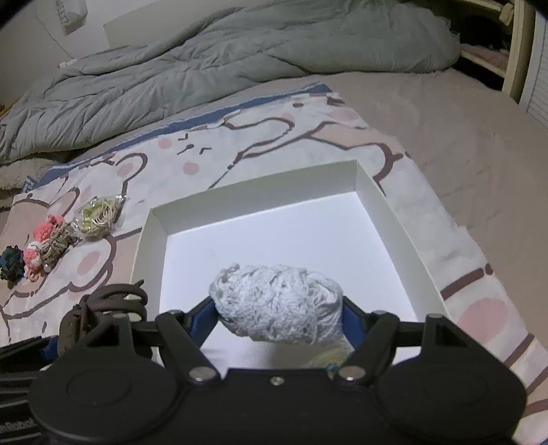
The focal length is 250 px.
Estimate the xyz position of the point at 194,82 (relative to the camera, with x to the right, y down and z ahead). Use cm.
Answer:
(-24.3, -44.2, 59.8)

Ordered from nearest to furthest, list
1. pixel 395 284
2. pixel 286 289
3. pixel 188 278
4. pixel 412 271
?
pixel 286 289
pixel 412 271
pixel 395 284
pixel 188 278

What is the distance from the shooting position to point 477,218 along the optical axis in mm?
291

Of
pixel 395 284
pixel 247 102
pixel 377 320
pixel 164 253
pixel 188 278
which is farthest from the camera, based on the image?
pixel 247 102

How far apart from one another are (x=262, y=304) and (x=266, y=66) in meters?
0.723

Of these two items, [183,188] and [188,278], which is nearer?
[188,278]

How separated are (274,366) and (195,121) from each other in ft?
1.800

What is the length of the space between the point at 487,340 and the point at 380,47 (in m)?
0.861

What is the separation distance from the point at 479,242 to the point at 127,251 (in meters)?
0.489

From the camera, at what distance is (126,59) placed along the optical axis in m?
0.665

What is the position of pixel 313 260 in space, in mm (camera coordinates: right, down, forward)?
(36, 24, 267)

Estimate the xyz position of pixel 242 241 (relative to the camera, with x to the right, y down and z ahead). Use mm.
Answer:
(-43, 5, 297)

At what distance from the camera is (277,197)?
312 mm

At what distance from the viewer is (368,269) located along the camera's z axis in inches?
9.83

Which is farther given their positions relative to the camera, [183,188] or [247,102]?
[247,102]

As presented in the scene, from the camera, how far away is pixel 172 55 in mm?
691

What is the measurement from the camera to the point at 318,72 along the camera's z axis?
0.651 meters

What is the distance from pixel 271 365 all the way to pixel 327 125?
1.307 feet

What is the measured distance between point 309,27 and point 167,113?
578 mm

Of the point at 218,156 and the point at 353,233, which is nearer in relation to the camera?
the point at 353,233

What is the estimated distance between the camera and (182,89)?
59.7cm

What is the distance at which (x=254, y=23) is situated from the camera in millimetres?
689

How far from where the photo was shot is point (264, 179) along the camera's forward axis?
0.294 m
